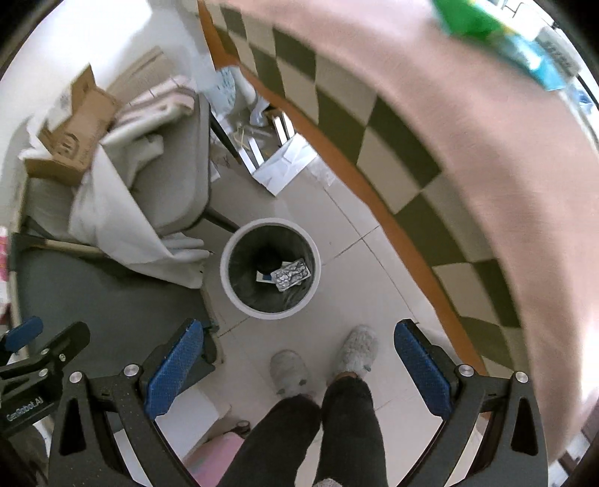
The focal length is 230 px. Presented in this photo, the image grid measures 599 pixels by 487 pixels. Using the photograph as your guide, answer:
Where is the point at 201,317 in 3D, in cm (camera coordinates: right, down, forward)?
(-33.9, 22.6, 76.1)

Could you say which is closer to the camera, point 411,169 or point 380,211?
point 411,169

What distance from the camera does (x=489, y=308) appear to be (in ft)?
0.49

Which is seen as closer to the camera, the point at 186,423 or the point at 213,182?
the point at 186,423

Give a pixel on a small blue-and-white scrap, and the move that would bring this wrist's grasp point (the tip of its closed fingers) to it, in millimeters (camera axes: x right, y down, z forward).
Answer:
(262, 277), offset (-103, 34, 578)

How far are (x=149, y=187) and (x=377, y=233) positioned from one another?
719mm

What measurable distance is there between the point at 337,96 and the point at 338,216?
0.64 metres

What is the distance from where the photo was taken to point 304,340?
2.526ft

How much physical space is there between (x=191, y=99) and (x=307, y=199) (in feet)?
1.76

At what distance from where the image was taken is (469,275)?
16.2cm

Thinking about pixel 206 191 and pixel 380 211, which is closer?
pixel 380 211

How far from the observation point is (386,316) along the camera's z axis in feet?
2.46

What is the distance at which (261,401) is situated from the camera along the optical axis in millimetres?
755

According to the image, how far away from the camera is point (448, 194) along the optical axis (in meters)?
0.14

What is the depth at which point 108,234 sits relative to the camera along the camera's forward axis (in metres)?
0.37

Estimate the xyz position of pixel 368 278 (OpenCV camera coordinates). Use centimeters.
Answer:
(25.0, 8.5, 77.3)

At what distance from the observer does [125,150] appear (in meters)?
0.37

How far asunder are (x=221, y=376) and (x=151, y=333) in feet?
1.32
